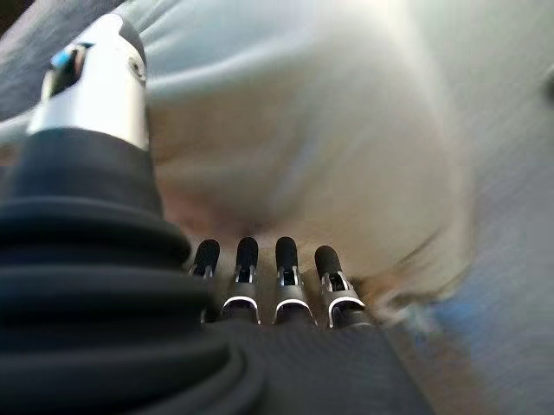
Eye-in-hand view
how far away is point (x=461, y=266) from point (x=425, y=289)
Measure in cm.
4.2cm
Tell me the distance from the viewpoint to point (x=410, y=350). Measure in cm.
28.6cm
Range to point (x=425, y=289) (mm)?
293mm
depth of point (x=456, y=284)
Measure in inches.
11.2in
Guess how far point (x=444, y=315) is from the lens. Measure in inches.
11.0in
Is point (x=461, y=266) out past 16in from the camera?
No
